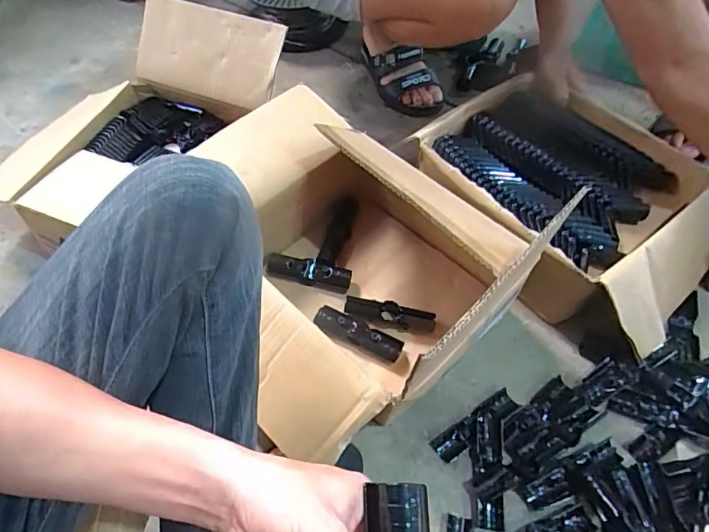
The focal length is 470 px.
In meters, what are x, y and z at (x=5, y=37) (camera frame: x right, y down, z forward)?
(-0.965, -0.631, 1.217)

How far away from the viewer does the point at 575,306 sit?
2.186ft

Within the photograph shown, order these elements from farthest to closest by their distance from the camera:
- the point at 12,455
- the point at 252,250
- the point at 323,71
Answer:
the point at 323,71 → the point at 252,250 → the point at 12,455

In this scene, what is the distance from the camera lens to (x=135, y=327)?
13.12 inches

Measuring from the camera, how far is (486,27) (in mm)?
675

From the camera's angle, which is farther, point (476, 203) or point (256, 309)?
point (476, 203)

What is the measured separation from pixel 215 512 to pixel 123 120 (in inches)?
28.88

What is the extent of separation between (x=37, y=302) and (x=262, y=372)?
27.5 centimetres

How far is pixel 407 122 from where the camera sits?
0.981m

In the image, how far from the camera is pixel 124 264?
331 mm

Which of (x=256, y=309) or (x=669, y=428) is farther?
(x=669, y=428)

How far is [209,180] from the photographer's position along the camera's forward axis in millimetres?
342

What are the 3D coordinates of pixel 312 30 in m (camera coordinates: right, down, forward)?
(-0.100, -0.532, 1.065)

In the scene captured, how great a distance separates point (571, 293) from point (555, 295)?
0.022m

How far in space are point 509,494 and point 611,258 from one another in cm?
34.2

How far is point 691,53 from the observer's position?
605mm

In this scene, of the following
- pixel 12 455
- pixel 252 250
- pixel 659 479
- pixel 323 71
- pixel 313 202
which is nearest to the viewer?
pixel 12 455

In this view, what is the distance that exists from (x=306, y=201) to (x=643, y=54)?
47.8 centimetres

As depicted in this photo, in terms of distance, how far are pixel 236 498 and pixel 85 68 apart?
1.133 m

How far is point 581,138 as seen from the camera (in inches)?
31.48

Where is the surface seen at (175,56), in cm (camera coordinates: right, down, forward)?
(-31.8, -37.1, 80.7)

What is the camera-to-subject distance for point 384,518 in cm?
28.0
